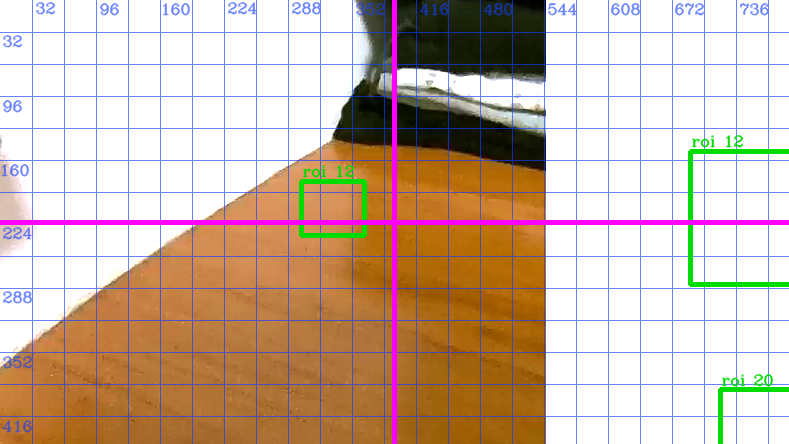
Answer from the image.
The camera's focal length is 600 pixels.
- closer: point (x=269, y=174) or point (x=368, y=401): Point (x=368, y=401)
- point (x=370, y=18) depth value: 43.2 centimetres
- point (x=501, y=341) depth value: 20.1 centimetres
